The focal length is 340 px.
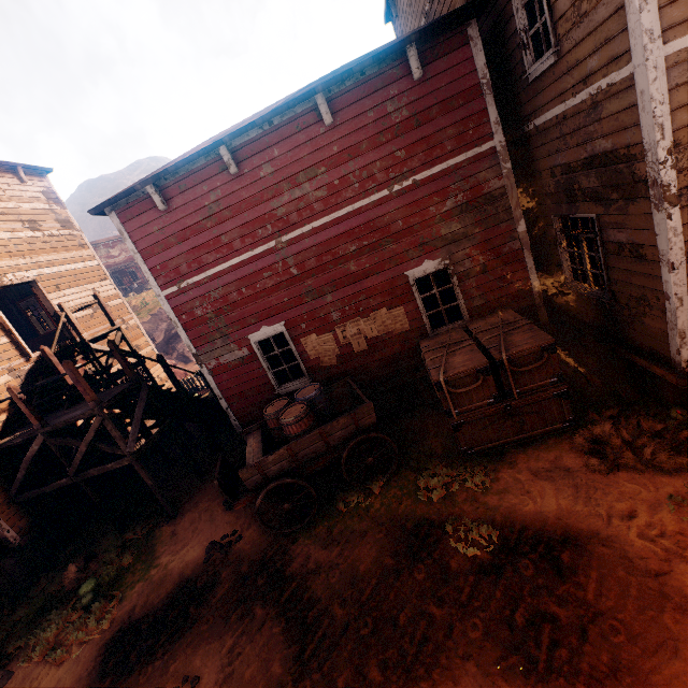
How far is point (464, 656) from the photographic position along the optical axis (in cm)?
385

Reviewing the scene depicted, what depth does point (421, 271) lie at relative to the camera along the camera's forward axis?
7449 millimetres

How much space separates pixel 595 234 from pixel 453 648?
20.4 feet

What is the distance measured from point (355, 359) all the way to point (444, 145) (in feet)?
15.8

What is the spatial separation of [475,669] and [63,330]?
46.7ft

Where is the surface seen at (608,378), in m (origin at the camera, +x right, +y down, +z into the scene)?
(5.20, 0.69, 6.75)

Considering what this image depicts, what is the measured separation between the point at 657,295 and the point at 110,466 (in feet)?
36.2

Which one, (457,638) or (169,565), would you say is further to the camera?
(169,565)

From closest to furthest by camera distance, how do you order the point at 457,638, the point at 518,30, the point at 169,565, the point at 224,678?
the point at 457,638 → the point at 224,678 → the point at 518,30 → the point at 169,565

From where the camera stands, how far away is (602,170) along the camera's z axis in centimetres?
494

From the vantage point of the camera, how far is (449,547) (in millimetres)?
5066

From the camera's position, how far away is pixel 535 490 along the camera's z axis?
209 inches

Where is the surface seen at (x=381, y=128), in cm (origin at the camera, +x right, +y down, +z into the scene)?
(71, -414, 660)

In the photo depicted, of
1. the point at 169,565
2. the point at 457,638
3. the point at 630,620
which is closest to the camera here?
the point at 630,620

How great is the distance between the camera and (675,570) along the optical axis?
149 inches

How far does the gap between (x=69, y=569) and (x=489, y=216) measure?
39.5 feet

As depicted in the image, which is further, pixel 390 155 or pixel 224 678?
pixel 390 155

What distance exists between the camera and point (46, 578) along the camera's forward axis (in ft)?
27.7

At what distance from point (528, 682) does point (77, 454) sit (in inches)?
366

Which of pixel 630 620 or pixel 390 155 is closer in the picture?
pixel 630 620

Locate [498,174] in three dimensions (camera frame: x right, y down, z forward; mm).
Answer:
(3015, -3309, 6723)

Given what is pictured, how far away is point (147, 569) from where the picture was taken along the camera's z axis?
23.9 ft

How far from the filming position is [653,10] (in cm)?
354
